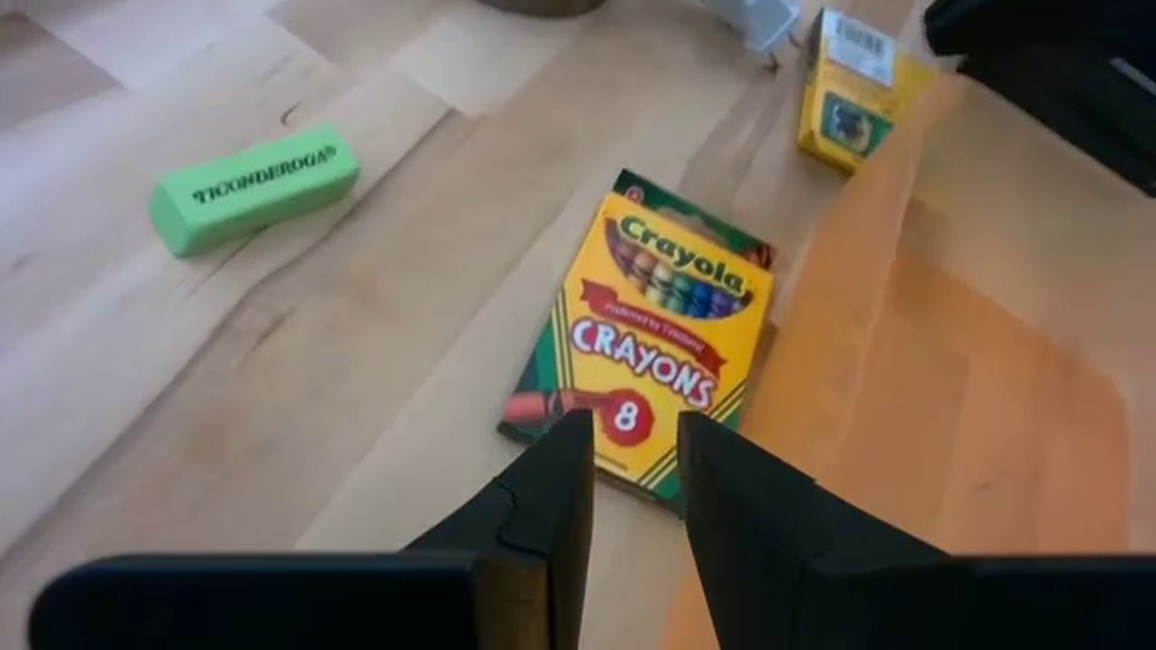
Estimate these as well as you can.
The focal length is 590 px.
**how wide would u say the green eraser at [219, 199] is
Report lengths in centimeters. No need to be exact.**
2 cm.

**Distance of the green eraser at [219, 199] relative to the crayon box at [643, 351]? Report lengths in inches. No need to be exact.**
5 in.

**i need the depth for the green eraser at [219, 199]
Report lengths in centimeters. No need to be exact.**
17 cm.

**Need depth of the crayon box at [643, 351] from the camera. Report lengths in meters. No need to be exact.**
0.19 m.

